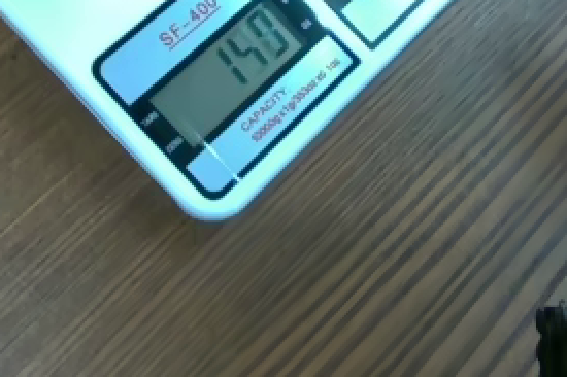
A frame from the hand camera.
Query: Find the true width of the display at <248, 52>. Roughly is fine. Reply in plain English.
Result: The display at <248, 52> has a width of 2 centimeters.
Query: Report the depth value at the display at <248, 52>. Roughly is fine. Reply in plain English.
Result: From the viewpoint of this photo, the display at <248, 52> is 21 centimeters away.
